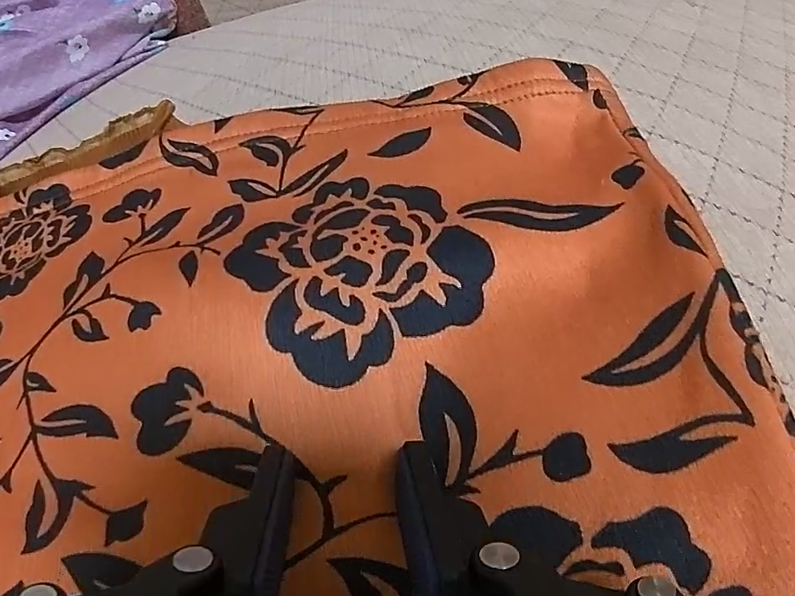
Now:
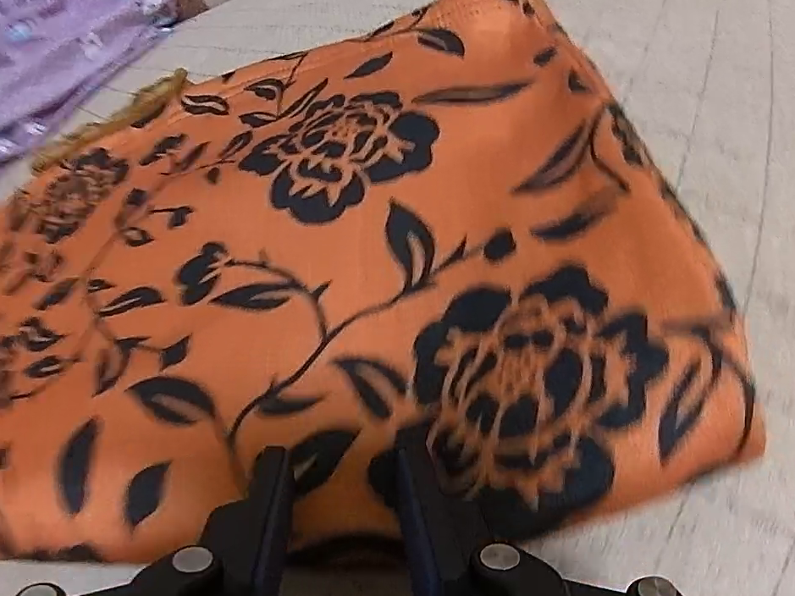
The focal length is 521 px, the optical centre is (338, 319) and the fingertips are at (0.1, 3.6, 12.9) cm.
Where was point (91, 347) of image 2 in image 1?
[25, 475]
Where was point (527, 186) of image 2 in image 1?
[607, 373]
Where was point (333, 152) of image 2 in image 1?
[353, 276]
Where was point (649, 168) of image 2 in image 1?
[772, 384]
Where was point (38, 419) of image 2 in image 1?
out of view
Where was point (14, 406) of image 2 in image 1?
out of view
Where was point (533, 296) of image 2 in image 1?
[613, 546]
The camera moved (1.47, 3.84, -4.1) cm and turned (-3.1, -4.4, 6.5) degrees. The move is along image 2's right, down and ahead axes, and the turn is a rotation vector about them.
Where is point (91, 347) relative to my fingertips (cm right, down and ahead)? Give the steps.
In image 1: (25, 475)
Lens distortion: too large to triangulate
Depth by eye: about 18.1 cm
Right of the camera: about -9.3 cm
Down from the camera: about 1.0 cm
From the fingertips = (right, down, depth) - fingertips = (-9.3, 1.0, 18.1) - (0.1, 3.6, 12.9) = (-9.4, -2.6, 5.2) cm
Between the fingers? no
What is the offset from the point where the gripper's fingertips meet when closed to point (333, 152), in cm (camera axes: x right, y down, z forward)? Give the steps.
In image 1: (353, 276)
Lens distortion: small
With the camera's turn undone = (353, 276) rotated by (3.1, 4.4, -6.5) degrees = (387, 244)
Disparity in y = 244 - 152 = 92 px
Pixels from centre = 244 - 319 = -75 px
Depth = (focal length * move down - pixels from centre * move ahead) / disparity = (521 * 3.84 - (-75) * (-4.1)) / 92 = (2000.64 - 307.5) / 92 = 1693.14 / 92 = 18.4 cm
Right of the camera: about -0.2 cm
Down from the camera: about -6.1 cm
From the fingertips = (right, down, depth) - fingertips = (-0.2, -6.1, 18.4) - (0.1, 3.6, 12.9) = (-0.3, -9.7, 5.5) cm
Between the fingers? no
